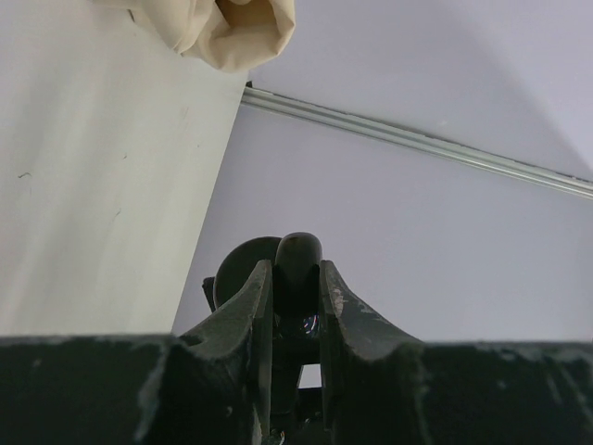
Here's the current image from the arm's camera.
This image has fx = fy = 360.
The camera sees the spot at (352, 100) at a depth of 30.8 in.
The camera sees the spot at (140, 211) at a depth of 16.1 in.
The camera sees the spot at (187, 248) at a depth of 25.8 in.
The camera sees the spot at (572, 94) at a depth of 23.2 in.
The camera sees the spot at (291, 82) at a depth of 30.4 in.
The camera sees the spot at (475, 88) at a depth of 25.1 in.
